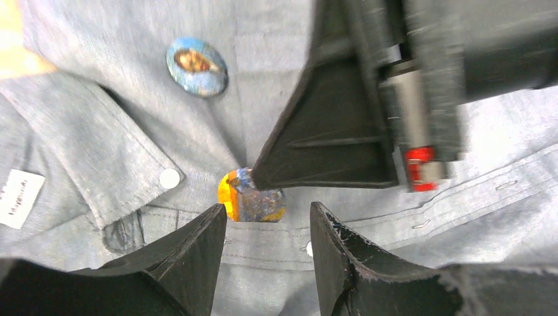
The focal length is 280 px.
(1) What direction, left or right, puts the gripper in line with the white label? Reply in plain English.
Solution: Left, judging by the image.
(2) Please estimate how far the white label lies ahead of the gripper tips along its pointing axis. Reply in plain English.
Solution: 0.8 in from the fingertips.
